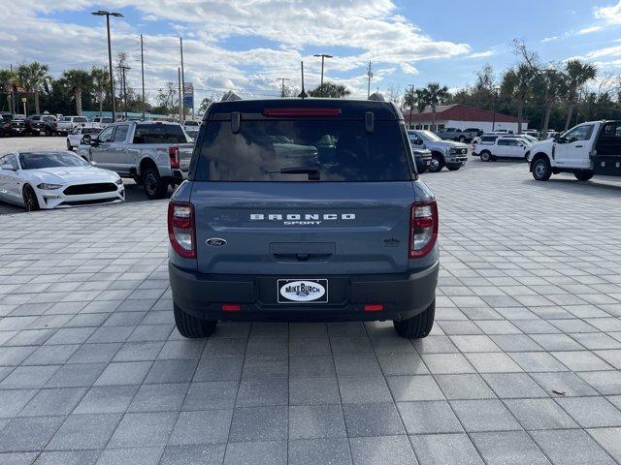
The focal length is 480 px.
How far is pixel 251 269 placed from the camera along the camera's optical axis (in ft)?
10.7

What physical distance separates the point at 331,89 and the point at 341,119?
2377 inches

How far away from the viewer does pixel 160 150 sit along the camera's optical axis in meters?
12.4

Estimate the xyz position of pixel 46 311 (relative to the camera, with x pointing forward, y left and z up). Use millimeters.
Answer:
(4883, 2670, -799)

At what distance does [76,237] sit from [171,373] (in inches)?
217

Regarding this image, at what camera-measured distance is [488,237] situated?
8.45 metres

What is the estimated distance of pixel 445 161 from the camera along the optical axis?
23125 millimetres

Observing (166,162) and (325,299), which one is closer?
(325,299)

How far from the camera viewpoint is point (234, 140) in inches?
132

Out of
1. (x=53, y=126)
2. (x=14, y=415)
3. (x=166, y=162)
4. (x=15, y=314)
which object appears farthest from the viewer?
(x=53, y=126)

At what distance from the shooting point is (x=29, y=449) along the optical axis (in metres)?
2.76

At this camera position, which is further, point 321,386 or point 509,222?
point 509,222

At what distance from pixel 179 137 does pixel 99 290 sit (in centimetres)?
830

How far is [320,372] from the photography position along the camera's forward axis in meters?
3.65

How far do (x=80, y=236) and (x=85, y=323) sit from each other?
165 inches

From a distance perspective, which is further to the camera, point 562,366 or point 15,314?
point 15,314

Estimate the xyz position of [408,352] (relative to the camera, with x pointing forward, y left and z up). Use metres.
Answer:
(3.98, -0.81, -0.99)

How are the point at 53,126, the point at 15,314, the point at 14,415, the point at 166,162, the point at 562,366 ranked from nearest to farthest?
the point at 14,415 < the point at 562,366 < the point at 15,314 < the point at 166,162 < the point at 53,126

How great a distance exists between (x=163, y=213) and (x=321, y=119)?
310 inches

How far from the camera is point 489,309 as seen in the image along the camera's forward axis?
4961 mm

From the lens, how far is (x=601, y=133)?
1582 cm

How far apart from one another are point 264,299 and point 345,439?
1023 mm

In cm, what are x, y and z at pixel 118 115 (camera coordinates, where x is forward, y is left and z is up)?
(6475, 2566, 1566)
